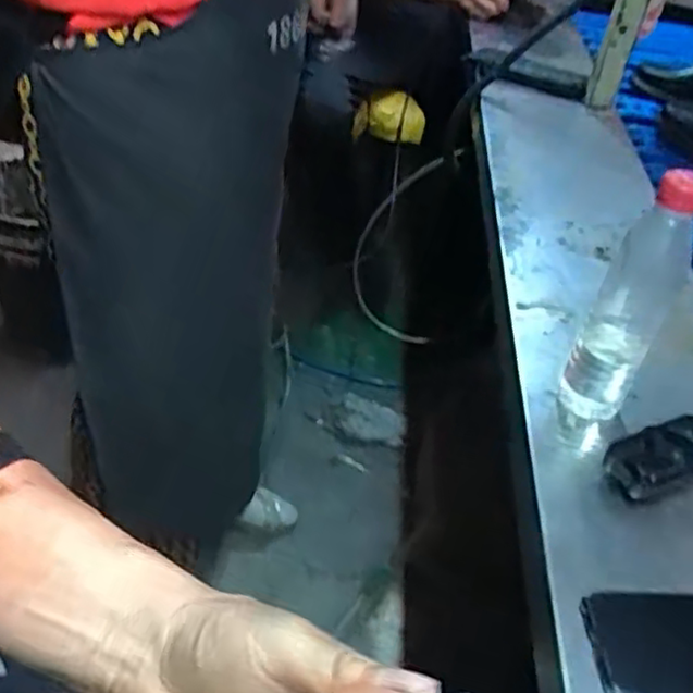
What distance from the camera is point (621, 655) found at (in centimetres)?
50.6

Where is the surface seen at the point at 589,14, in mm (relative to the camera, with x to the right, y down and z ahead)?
(646, -880, 2051)

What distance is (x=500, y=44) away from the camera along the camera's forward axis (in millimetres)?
1609

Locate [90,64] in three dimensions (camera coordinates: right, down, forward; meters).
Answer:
(-0.213, -0.234, 0.635)

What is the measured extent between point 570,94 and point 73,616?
53.30 inches

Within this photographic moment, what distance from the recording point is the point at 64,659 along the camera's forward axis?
290mm

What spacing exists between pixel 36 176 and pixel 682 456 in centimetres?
65.1

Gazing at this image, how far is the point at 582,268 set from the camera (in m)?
0.908

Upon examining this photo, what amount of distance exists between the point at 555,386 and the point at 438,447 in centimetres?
98.7

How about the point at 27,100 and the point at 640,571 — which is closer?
the point at 640,571

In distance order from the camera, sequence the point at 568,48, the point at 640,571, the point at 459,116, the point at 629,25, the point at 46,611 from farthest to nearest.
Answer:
the point at 568,48, the point at 459,116, the point at 629,25, the point at 640,571, the point at 46,611

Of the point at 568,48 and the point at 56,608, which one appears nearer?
the point at 56,608

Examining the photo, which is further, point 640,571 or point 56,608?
point 640,571

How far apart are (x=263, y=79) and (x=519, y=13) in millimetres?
1157

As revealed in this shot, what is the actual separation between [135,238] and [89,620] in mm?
493

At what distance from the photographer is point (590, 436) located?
70.1 centimetres

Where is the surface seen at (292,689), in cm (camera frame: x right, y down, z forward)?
(-1.9, 12.0, 25.7)

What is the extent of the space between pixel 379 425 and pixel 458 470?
252 millimetres

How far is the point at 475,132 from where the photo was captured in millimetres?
1376

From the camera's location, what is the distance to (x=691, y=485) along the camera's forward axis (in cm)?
63.3

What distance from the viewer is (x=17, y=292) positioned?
1669 millimetres

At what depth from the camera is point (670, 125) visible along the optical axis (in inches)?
53.50

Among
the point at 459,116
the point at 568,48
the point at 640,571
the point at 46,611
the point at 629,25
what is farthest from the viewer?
the point at 568,48
